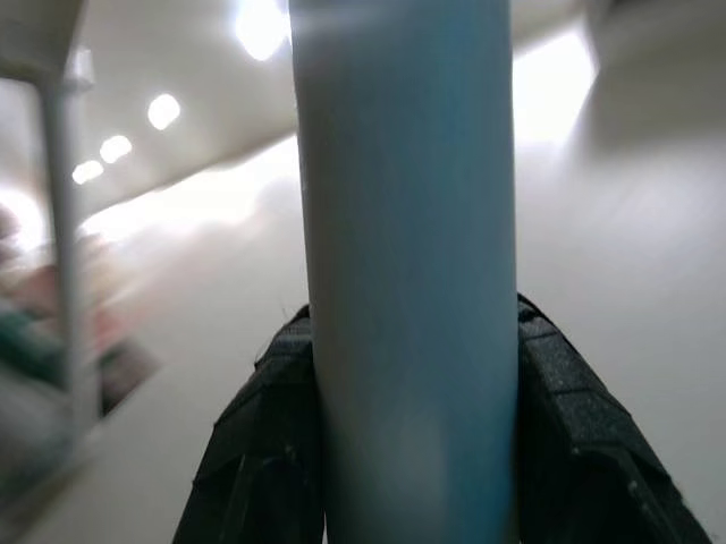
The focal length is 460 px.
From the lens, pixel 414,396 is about 0.062 m away.
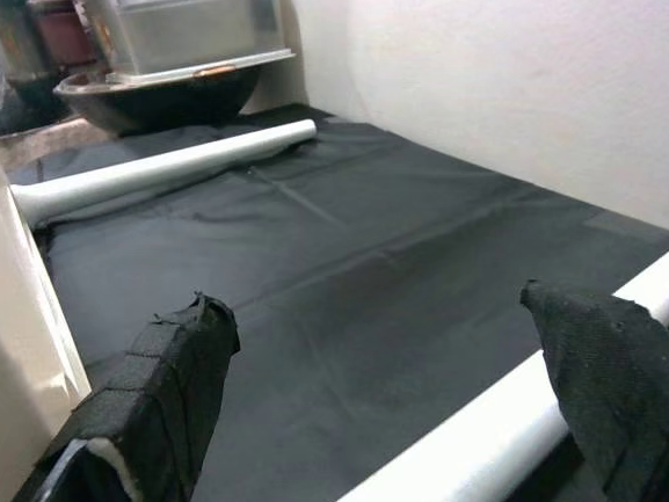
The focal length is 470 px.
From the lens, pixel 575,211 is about 0.464 m away.
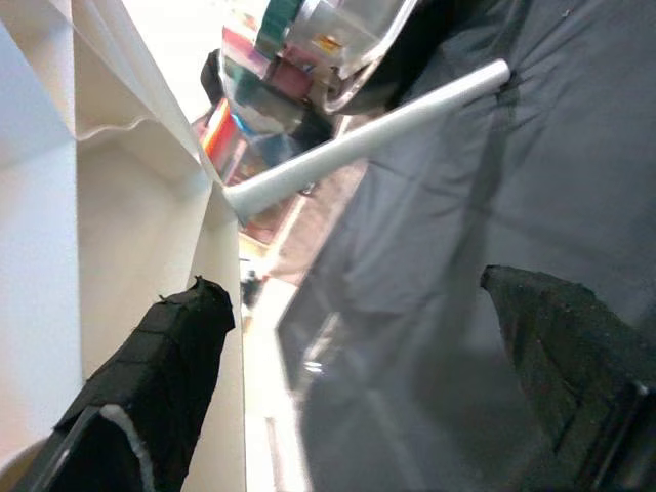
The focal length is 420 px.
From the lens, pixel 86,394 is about 0.062 m away.
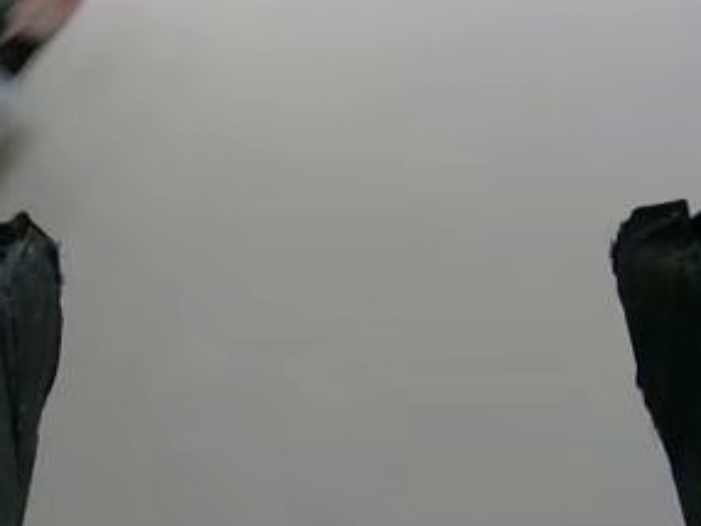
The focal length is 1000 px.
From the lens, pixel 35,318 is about 0.096 m away.
